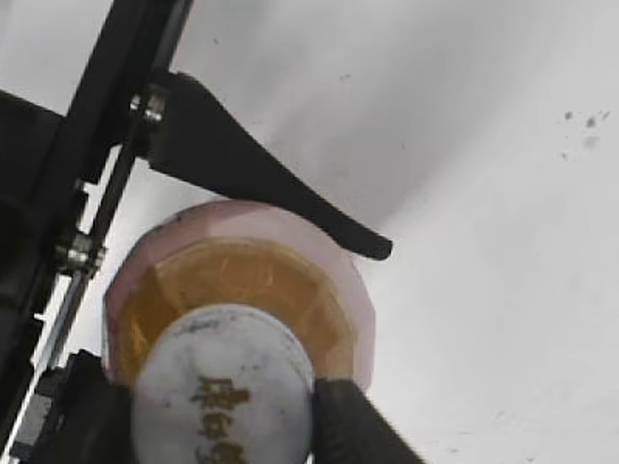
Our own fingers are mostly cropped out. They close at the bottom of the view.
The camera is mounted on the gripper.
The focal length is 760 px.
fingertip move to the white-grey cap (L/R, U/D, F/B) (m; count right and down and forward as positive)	[+0.000, -0.014, -0.004]
